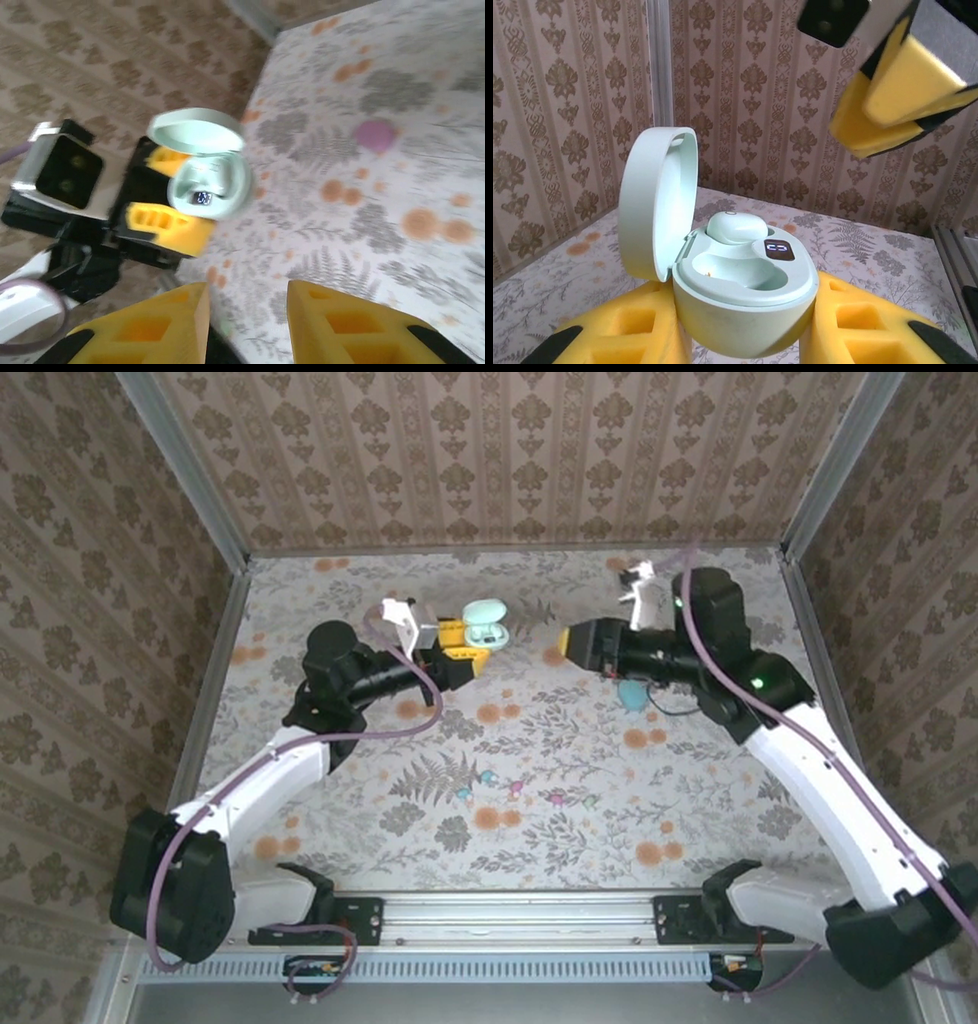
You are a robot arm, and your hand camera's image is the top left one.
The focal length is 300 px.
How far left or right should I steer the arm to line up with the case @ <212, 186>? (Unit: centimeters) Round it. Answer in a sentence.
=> The horizontal offset in the image from the tool tip to the case @ <212, 186> is 2 cm to the left.
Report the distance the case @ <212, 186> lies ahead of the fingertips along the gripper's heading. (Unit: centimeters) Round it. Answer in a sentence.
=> The remaining forward travel before the fingers are even with the case @ <212, 186> is 9 cm.
